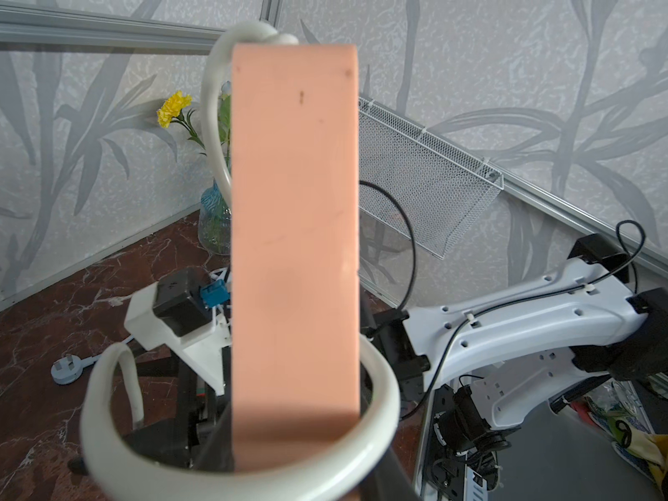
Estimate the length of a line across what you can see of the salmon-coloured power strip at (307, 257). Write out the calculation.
True span ≈ 3.0 cm
Endpoints: (231, 257), (358, 257)
Span in pixels = 358 − 231 = 127 px
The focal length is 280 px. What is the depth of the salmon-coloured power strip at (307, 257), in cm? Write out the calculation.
Depth = focal length × true span / span in pixels = 280 × 3.0 / 127 = 6.6 cm
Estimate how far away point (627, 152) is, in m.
0.491
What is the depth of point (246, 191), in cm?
6.7
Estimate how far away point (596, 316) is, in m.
0.237
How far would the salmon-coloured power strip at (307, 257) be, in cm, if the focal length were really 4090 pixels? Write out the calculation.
Depth = focal length × true span / span in pixels = 4090 × 3.0 / 127 = 96.6 cm
